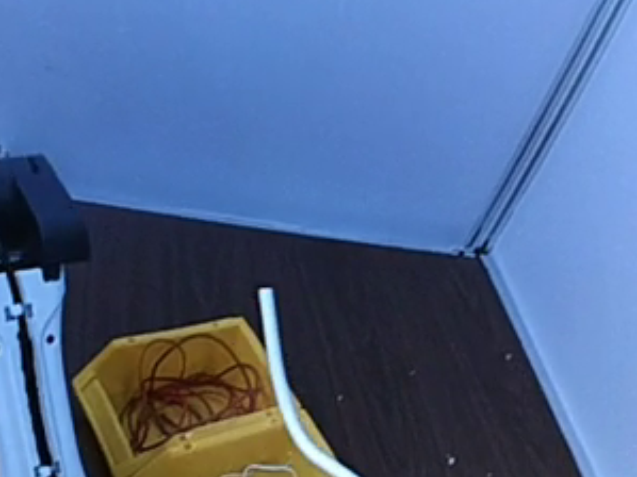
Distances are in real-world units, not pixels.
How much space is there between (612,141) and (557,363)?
306mm

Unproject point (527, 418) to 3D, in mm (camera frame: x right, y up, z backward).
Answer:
(255, -227, -857)

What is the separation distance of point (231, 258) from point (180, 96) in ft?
0.698

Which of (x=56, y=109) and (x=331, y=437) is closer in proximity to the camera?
(x=331, y=437)

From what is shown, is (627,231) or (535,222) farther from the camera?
(535,222)

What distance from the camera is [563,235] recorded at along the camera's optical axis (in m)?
0.957

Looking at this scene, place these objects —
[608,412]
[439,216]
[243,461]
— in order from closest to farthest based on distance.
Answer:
[243,461] → [608,412] → [439,216]

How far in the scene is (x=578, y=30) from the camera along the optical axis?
91.9 centimetres

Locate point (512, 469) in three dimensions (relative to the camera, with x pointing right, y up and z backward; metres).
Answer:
(0.218, -0.270, -0.787)

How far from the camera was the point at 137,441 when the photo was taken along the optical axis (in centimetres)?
66.3

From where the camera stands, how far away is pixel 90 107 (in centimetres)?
87.1

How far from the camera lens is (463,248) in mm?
1151

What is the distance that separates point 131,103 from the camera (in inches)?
34.59

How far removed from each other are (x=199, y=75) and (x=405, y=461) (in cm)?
51.4

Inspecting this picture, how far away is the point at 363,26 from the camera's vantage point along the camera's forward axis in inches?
33.91

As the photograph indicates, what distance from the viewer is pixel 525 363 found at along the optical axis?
0.942 metres

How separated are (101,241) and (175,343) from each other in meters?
0.229

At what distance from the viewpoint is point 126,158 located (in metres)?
0.932

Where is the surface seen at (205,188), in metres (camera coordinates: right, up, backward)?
(-0.155, 0.068, -0.986)

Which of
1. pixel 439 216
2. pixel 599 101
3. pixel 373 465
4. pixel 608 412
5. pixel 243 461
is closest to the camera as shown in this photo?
pixel 243 461

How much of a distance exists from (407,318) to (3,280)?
640mm

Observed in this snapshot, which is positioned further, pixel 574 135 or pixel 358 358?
pixel 574 135

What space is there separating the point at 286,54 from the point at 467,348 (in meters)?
0.441
